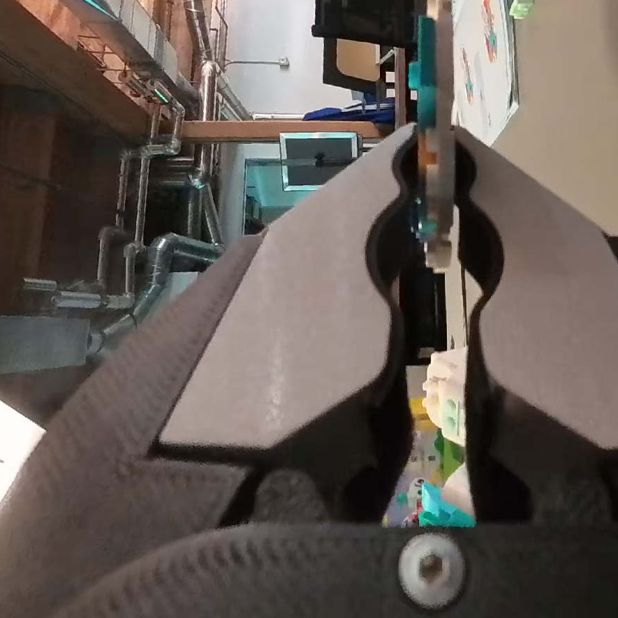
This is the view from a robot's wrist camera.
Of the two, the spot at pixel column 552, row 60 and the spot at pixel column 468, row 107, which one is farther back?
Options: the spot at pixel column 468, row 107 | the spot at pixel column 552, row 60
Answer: the spot at pixel column 468, row 107
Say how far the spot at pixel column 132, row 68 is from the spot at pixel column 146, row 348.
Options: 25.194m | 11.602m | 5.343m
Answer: 5.343m
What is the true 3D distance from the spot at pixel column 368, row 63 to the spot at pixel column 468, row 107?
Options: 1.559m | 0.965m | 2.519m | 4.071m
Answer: 2.519m
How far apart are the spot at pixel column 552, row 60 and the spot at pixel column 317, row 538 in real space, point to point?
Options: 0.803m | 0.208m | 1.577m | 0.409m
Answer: 0.208m
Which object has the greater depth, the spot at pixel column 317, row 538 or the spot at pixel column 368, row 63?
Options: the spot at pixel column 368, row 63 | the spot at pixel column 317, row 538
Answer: the spot at pixel column 368, row 63
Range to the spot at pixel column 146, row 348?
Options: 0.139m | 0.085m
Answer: 0.085m
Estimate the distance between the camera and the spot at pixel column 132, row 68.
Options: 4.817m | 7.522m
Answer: 4.817m
